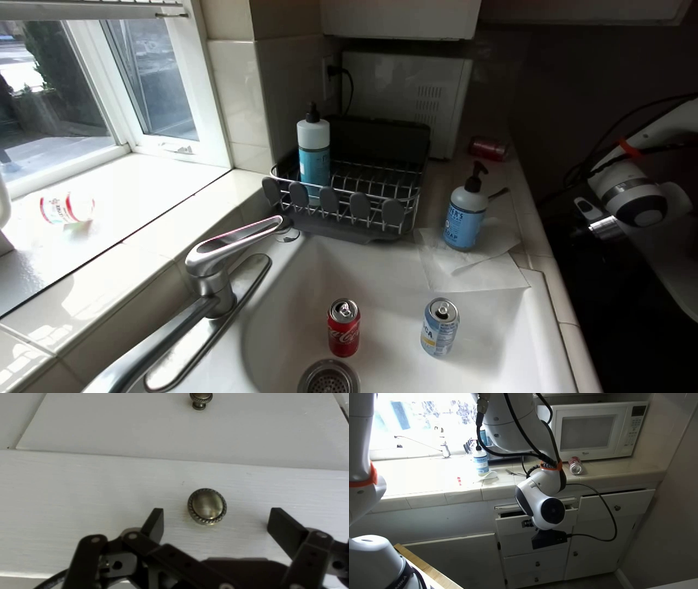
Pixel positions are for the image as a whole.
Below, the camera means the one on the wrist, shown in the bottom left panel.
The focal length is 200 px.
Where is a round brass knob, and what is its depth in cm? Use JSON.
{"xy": [207, 505], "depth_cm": 17.4}
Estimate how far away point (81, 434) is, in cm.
22.4
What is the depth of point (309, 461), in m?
0.228
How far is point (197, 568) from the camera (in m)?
0.079
